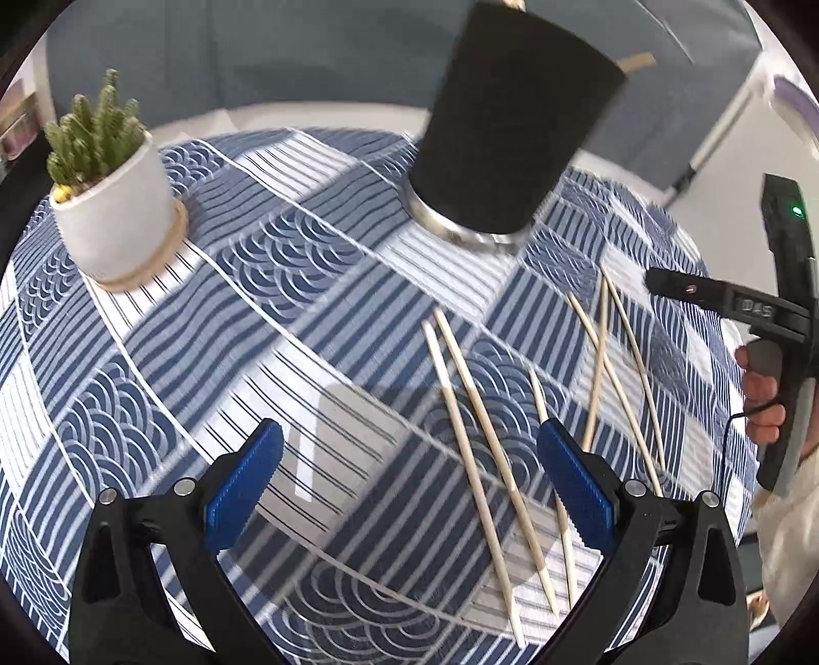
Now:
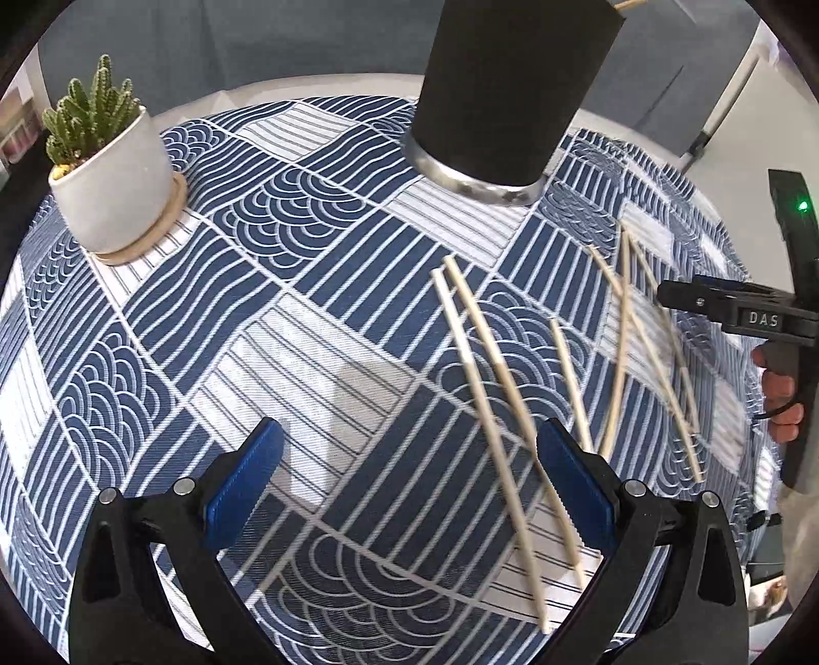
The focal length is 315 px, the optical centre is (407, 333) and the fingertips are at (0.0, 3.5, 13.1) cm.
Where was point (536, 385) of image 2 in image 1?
[513, 432]
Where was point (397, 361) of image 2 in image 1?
[388, 409]
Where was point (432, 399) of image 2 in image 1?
[420, 445]
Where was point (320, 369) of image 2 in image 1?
[319, 414]
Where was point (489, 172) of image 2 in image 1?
[479, 220]
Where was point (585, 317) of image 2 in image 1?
[562, 367]
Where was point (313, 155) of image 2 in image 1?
[311, 194]
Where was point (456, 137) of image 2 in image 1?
[452, 186]
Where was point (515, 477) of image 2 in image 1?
[493, 512]
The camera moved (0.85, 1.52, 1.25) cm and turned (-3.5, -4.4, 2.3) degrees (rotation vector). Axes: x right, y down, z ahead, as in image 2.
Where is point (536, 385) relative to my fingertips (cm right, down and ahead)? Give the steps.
Match in image 1: (513, 432)
Lens distortion: too large to triangulate
Estimated depth ≈ 14.2 cm
Right of the camera ≈ 6.2 cm
Down from the camera ≈ 2.5 cm
From the fingertips = (right, down, depth) - fingertips = (6.2, 2.5, 14.2) - (0.0, 3.5, 13.1) = (6.2, -1.0, 1.1) cm
If I closed now, would that point be between the fingertips? no
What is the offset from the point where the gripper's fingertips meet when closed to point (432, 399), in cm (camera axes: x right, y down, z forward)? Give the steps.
Match in image 1: (420, 445)
Lens distortion: too large to triangulate
Estimated depth ≈ 13.1 cm
Right of the camera = (x - centre x) × depth / focal length = (432 - 407) × 13.1 / 315 = 1.0 cm
Down from the camera = (y - centre y) × depth / focal length = (399 - 333) × 13.1 / 315 = 2.7 cm
From the fingertips = (right, down, depth) - fingertips = (1.0, 2.7, 13.1) - (0.0, 3.5, 13.1) = (1.0, -0.8, 0.0) cm
If I closed now, would that point be between the fingertips? yes
